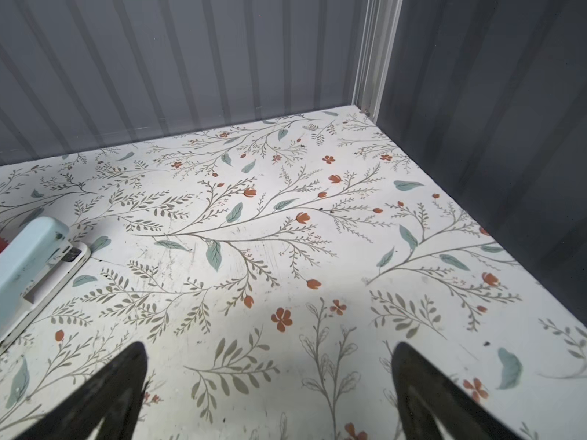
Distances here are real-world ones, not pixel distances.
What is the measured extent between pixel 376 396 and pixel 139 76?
0.470 meters

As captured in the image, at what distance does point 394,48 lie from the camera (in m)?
0.397

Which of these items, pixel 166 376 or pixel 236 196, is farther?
pixel 236 196

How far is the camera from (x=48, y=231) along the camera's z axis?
0.632ft

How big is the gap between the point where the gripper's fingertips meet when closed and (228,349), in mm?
105

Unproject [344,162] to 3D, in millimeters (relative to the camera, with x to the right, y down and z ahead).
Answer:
(66, -72, 334)

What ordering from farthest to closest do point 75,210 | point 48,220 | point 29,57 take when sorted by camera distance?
point 29,57
point 75,210
point 48,220

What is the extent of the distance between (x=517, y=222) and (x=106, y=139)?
0.587 metres

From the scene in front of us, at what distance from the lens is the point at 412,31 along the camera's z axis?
14.13 inches

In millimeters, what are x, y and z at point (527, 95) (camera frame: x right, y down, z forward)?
(213, -108, 246)

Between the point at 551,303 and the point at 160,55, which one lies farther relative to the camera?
the point at 160,55

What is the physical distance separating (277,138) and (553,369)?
1.136 feet

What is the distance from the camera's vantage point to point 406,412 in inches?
3.62

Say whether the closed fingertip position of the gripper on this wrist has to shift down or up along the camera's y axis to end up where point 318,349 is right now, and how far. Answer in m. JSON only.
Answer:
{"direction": "down", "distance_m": 0.040}

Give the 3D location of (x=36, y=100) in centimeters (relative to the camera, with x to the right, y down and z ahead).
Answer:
(-39.4, -17.1, 33.5)

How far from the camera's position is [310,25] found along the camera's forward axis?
0.382m

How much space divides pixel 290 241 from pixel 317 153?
0.497 ft

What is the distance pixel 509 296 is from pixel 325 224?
0.155m

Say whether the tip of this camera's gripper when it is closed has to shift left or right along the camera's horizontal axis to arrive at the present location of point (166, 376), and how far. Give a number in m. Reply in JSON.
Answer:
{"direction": "left", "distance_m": 0.081}

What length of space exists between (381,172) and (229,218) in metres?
0.195

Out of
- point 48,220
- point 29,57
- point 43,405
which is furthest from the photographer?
point 29,57

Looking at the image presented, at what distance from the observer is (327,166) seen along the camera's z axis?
0.328 meters

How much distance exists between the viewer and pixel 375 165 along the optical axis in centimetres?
33.0

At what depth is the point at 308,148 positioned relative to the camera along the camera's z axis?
1.175 feet

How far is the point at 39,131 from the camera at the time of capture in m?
0.362

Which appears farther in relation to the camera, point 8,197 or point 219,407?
point 8,197

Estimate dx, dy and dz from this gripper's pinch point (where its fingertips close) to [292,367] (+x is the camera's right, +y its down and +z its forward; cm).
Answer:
(0.9, 4.9, 8.1)
